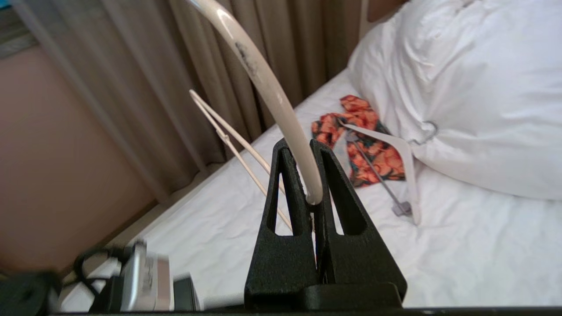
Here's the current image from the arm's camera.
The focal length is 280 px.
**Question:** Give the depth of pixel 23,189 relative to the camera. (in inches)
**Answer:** Depth: 52.0 inches.

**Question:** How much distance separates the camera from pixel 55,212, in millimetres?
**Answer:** It's 1469 millimetres away.

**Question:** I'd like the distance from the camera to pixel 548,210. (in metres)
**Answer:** Roughly 0.736 metres.

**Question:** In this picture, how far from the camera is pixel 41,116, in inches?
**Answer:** Pixel 41,116 sits about 50.0 inches away.

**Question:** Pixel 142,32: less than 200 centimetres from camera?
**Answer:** Yes

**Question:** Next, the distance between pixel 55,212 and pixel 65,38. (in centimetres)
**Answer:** About 88.4 centimetres, straight-line.

